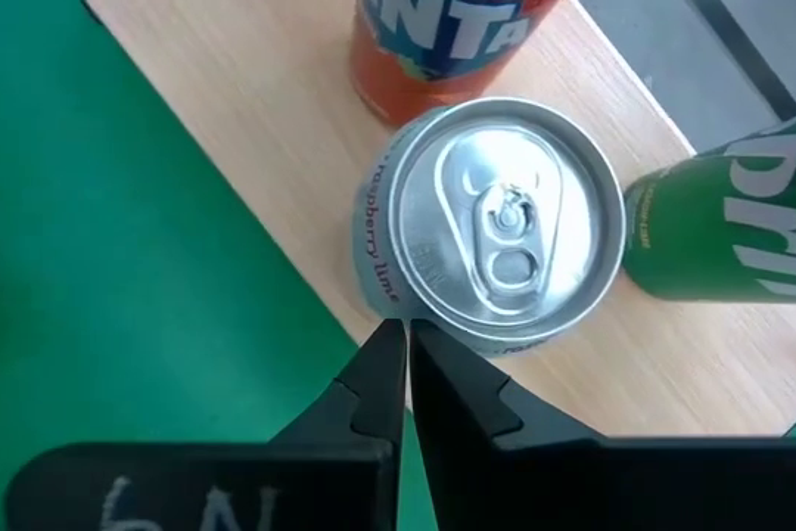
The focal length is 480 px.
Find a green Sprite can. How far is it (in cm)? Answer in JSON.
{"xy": [734, 221], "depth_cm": 16.3}
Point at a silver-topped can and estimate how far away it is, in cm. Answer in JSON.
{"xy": [500, 229], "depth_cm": 11.5}
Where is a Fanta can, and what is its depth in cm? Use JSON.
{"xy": [454, 43], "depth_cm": 14.8}
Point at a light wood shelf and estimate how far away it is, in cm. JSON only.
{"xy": [270, 176], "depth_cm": 22.3}
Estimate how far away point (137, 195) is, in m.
0.259
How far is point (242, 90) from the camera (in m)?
0.224
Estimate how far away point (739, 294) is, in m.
0.181
